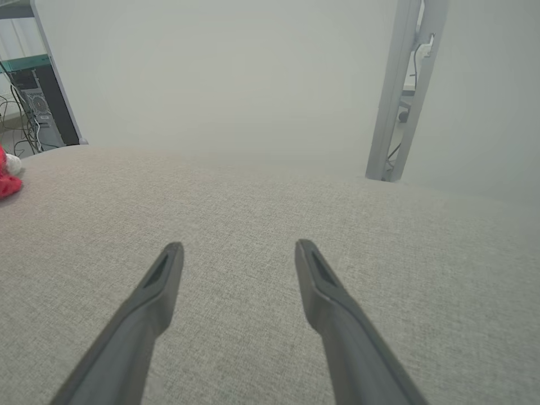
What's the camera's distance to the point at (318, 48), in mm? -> I'd say 550 mm.
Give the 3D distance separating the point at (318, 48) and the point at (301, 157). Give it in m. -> I'd say 0.217 m.
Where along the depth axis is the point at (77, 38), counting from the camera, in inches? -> It's roughly 29.2 in from the lens.
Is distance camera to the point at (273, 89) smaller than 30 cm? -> No.
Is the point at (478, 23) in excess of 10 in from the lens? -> Yes.
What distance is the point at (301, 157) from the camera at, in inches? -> 26.2 in from the camera.
